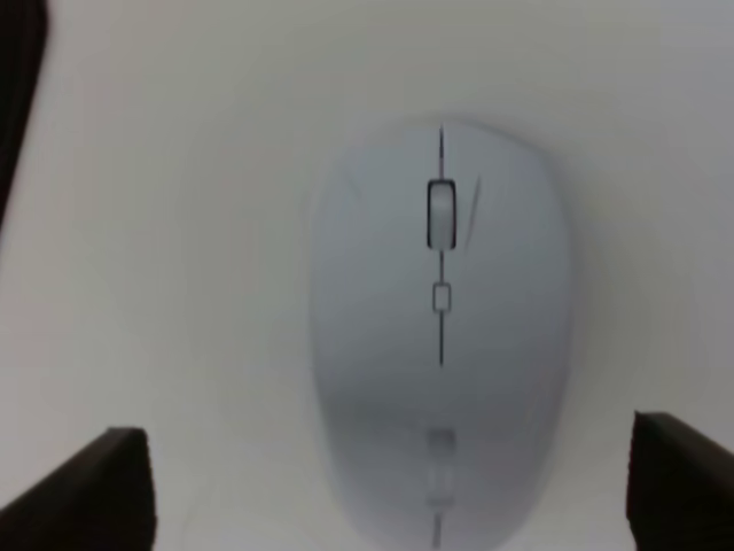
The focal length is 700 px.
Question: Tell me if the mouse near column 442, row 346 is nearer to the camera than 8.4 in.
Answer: yes

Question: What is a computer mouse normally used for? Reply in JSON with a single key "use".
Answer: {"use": "moving a pointer and clicking on a computer screen"}

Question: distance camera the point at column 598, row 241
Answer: 7.0 in

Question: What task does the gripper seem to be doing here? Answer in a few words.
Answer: Reaching to grasp an object

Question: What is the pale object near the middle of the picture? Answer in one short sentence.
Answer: It is a computer mouse.

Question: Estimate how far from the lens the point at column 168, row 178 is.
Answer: 7.0 in

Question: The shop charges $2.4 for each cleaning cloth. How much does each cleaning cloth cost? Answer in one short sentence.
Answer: Each cleaning cloth costs $2.4.

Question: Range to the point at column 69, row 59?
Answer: 7.0 in

